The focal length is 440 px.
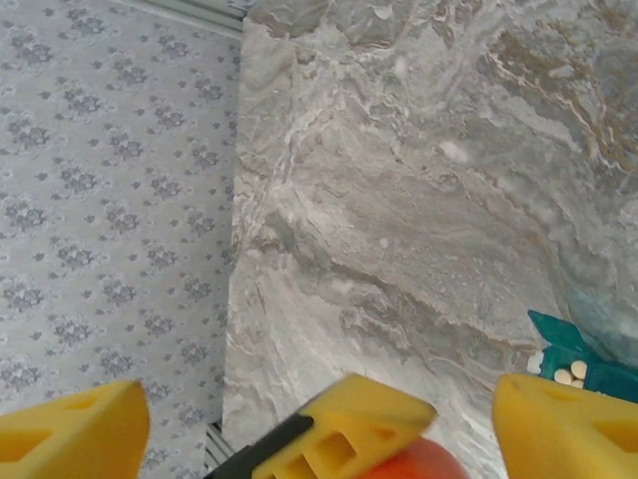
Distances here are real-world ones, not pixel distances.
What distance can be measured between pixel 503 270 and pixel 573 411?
27.5 centimetres

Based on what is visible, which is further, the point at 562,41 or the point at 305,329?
the point at 305,329

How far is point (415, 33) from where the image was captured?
0.404 m

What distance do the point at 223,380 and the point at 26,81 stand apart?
1.888 feet

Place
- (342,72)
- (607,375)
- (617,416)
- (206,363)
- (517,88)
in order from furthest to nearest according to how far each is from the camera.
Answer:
(206,363) > (342,72) > (517,88) > (607,375) > (617,416)

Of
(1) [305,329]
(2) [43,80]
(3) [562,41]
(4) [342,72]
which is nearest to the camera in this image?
(3) [562,41]

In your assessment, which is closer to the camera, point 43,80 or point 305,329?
point 305,329

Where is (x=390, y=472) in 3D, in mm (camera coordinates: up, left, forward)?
(-66, -20, 122)

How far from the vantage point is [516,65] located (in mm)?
324

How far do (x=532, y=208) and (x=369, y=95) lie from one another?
219 mm

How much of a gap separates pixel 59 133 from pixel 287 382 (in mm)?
484

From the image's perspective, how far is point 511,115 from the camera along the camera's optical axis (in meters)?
0.327

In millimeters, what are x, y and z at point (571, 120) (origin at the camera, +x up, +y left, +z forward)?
(80, -171, 291)

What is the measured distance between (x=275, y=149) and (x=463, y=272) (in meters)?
0.346

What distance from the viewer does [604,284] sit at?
0.901ft

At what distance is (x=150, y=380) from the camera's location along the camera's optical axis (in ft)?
2.394

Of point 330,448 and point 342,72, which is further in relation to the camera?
point 342,72

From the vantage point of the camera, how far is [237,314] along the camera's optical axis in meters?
0.702

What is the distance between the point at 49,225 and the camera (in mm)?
627

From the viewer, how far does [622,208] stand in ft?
0.875

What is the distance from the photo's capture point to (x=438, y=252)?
0.380m

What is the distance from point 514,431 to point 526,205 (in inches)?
10.39

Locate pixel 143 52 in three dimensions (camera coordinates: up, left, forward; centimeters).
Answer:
(29.6, 27.9, 68.0)
